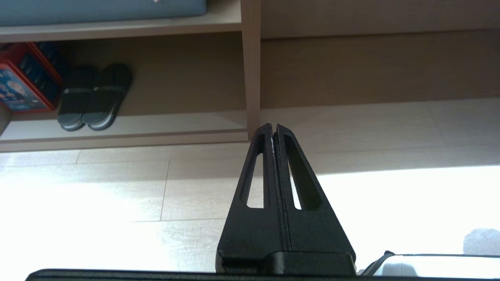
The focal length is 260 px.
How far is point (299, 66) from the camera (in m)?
1.02
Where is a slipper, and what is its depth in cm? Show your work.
Location: (108, 94)
Edge pixels: (94, 90), (121, 102)
Span in the image = sqrt((121 - 94)**2 + (102 - 90)**2) = 30 px
Actual span ~ 10.0 cm
Depth = focal length * actual span / span in the image = 260 * 10.0 / 30 = 86.7 cm
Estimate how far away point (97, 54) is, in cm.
97.9
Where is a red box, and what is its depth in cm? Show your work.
Location: (30, 85)
Edge pixels: (30, 48), (30, 112)
Span in the image = 112 - 48 = 64 px
Actual span ~ 20.3 cm
Depth = focal length * actual span / span in the image = 260 * 20.3 / 64 = 82.5 cm
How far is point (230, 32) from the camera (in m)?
1.01
